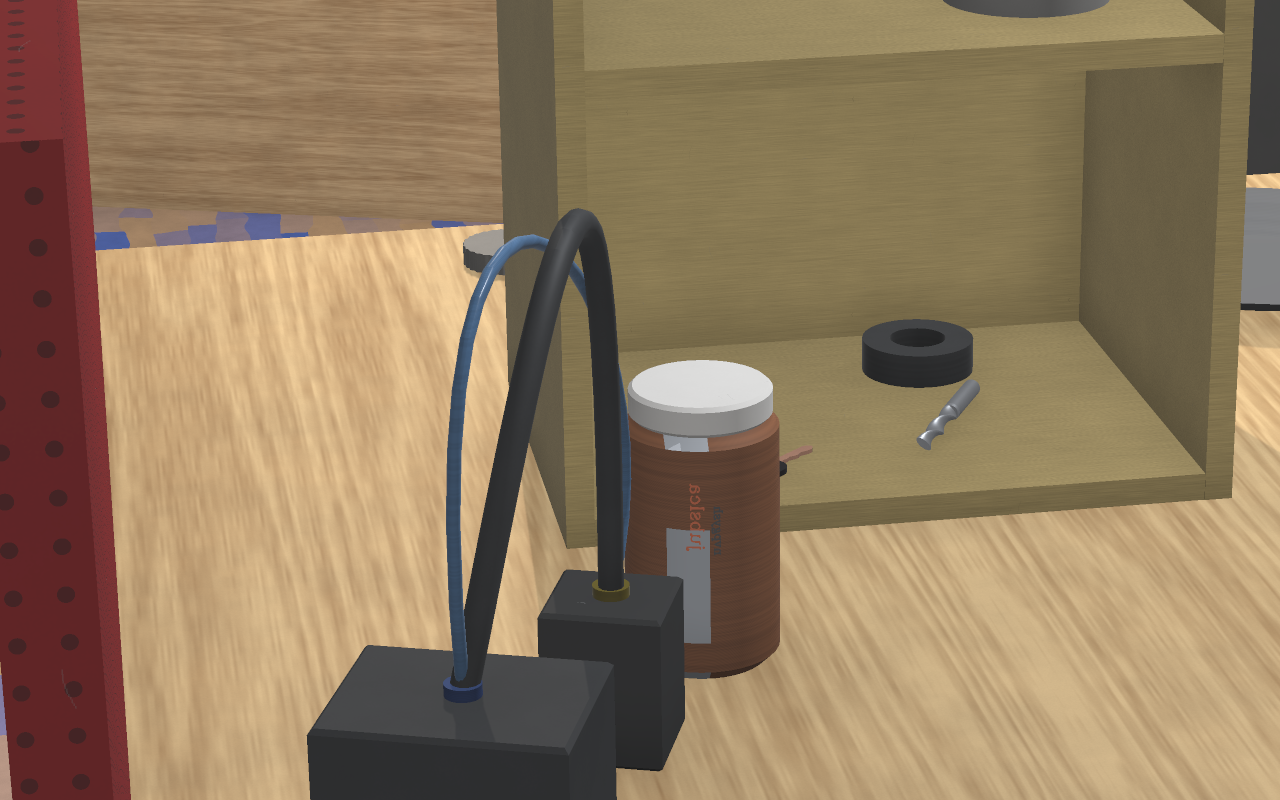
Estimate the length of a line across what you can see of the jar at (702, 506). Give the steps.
Physical size ≈ 15.1 cm
Edge pixels: (702, 360), (702, 678)
Apparent size = 678 - 360 = 318 px
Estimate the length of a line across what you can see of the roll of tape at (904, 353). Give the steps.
Physical size ≈ 6.3 cm
Edge pixels: (862, 353), (972, 353)
Apparent size = 972 - 862 = 110 px
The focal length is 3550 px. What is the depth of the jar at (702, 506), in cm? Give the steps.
Depth = focal length * physical size / apparent size = 3550 * 15.1 / 318 = 168.6 cm
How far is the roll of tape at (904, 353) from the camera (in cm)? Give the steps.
Depth = focal length * physical size / apparent size = 3550 * 6.3 / 110 = 203.3 cm
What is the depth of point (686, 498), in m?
1.658
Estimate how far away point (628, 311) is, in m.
2.075
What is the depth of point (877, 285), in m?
2.093
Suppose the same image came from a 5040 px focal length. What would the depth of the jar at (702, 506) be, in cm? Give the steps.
Depth = focal length * physical size / apparent size = 5040 * 15.1 / 318 = 239.3 cm
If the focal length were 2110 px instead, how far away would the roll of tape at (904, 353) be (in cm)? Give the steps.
Depth = focal length * physical size / apparent size = 2110 * 6.3 / 110 = 120.8 cm
